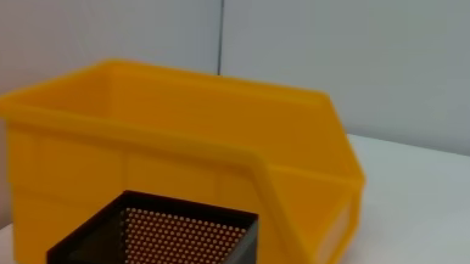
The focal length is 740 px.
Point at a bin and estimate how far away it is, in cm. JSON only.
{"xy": [111, 128], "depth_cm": 43.6}
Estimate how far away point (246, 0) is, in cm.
84.2
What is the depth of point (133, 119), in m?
0.573
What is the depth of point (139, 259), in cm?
37.5
